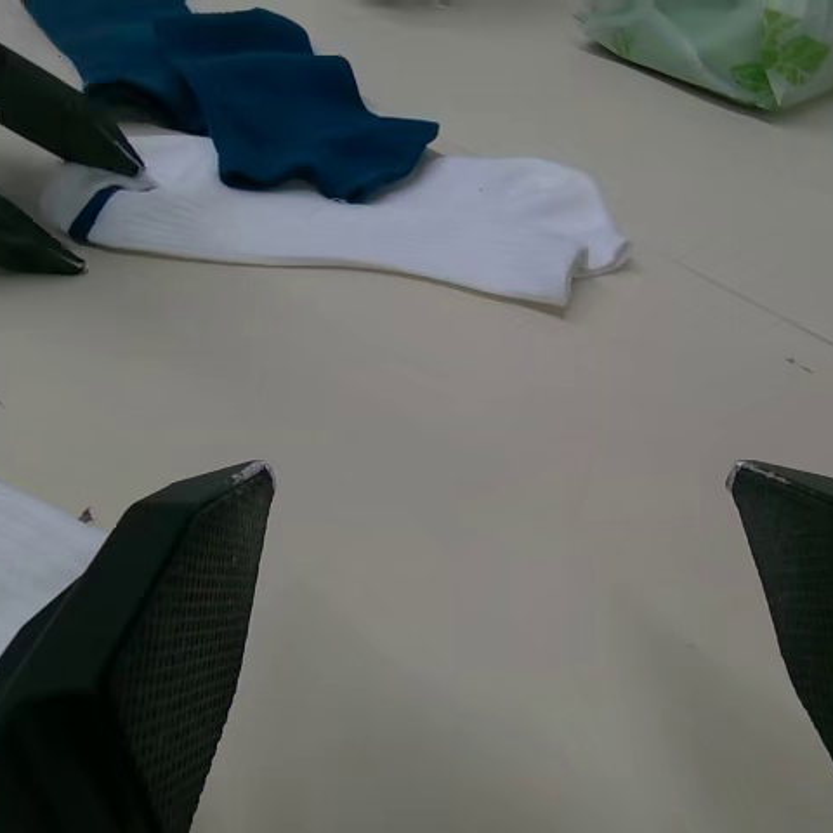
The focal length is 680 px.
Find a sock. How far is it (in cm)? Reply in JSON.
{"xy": [502, 226], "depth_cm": 25.0}
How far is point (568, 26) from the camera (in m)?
0.46
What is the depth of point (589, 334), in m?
0.23
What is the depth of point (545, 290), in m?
0.23
